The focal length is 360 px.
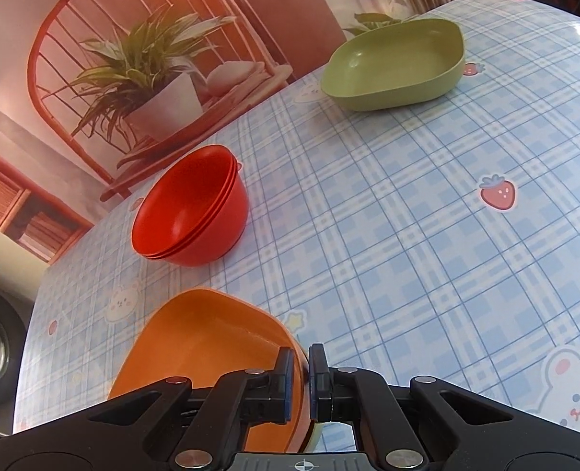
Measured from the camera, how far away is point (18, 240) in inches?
27.27

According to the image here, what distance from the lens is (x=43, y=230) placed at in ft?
2.312

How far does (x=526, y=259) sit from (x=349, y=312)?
0.116m

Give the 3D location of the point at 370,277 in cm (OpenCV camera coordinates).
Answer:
(5.2, 2.7, 22.7)

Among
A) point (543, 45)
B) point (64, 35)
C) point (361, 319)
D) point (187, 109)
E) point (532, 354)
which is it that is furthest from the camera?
point (187, 109)

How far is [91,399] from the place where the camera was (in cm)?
30.9

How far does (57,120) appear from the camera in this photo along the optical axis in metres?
0.548

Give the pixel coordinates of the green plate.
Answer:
(393, 63)

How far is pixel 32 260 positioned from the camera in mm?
1158

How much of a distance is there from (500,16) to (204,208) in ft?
1.374

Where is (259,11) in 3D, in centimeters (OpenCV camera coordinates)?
(-5.3, -37.5, 51.1)

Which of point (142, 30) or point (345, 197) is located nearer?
point (345, 197)

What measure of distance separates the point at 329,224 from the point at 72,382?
13.66 inches

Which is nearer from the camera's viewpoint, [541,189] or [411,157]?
[541,189]

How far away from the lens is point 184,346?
20.4 centimetres

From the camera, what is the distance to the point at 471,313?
179 mm

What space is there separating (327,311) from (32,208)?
747mm

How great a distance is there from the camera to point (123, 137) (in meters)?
0.617
